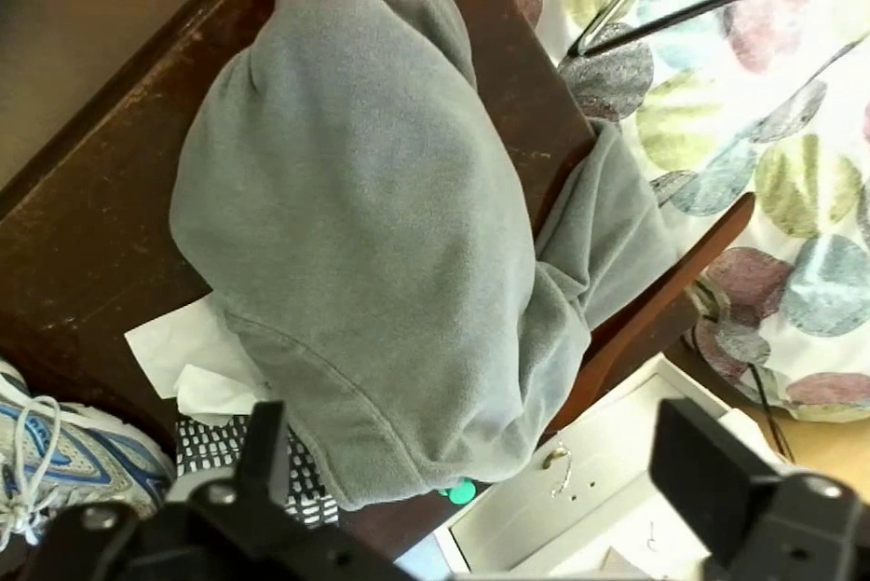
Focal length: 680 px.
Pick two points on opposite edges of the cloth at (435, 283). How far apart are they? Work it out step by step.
Real size ≈ 33.9 cm
Endpoints: (203, 103), (570, 389)
Apparent size = √((570 - 203)² + (389 - 103)²) = 465 px
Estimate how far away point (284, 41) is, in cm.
39.3
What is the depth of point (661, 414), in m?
0.158
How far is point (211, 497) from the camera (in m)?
0.113
